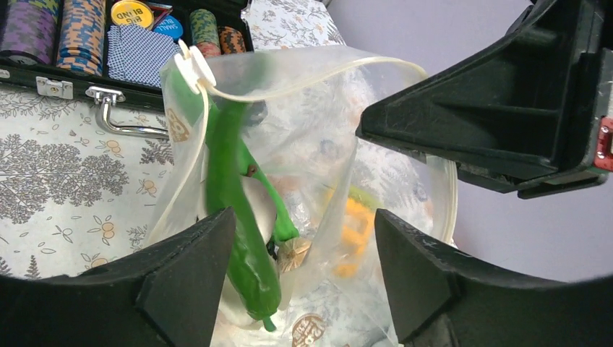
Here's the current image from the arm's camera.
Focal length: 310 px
What's the distance from my viewpoint to the spot at (32, 249) in mm?
Answer:
Roughly 265 millimetres from the viewpoint.
what's the real distance the spot at (95, 51) to the spot at (524, 134)
Answer in mm.
Answer:
398 millimetres or so.
How far are the spot at (355, 40) and the spot at (405, 235) from each other in mm?
Answer:
About 768 millimetres apart.
Need to know the nearer one: the spot at (369, 253) or the spot at (95, 51).
Answer:
The spot at (95, 51) is in front.
Let me know the depth of the spot at (355, 40). Answer in mm.
Answer:
The camera is 778 millimetres from the spot at (355, 40).
Looking at this photo, would you say the spot at (524, 134) is nearer to the camera than the spot at (405, 235)? Return a boolean.
Answer:
false
